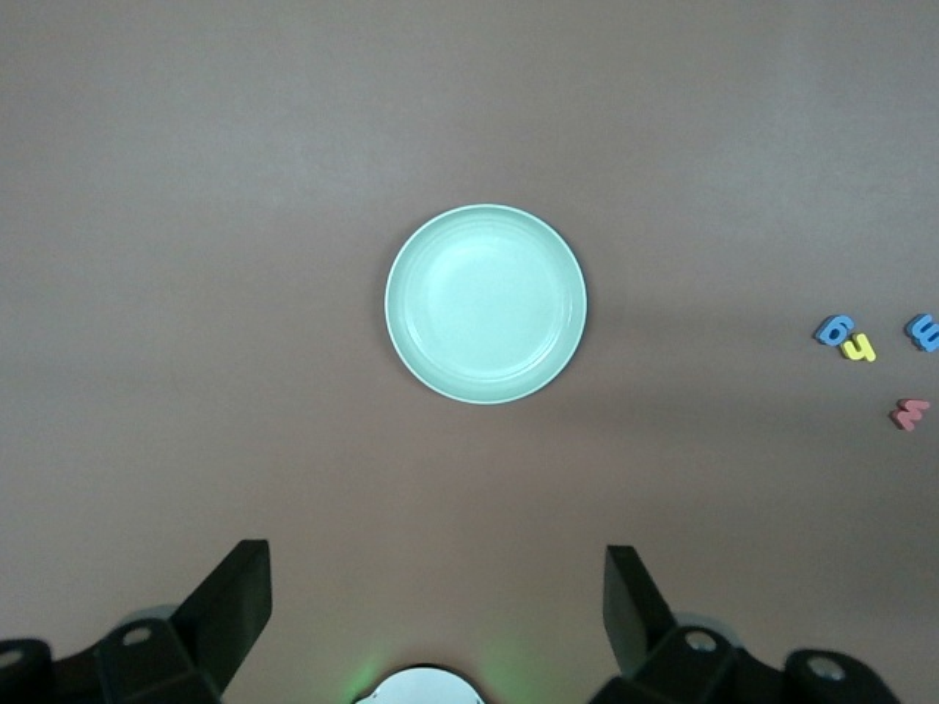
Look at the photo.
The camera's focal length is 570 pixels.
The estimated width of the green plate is 20 cm.
